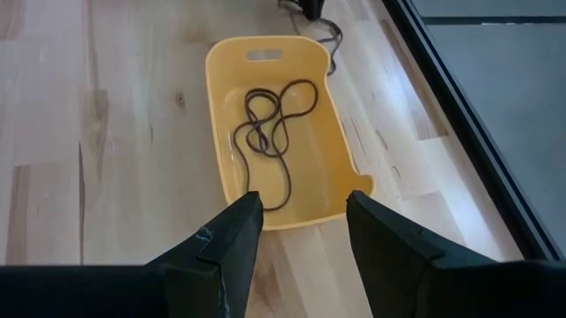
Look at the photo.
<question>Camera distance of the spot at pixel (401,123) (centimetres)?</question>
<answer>Around 30.2 cm.</answer>
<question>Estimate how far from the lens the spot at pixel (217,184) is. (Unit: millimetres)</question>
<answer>Around 239 mm.</answer>
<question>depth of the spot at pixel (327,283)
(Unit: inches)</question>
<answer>Around 8.7 in.</answer>
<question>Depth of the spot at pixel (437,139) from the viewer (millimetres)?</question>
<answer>Around 302 mm.</answer>
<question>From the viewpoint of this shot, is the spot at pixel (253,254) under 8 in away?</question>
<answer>Yep.</answer>
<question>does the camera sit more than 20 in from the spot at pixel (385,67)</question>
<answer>Nope.</answer>
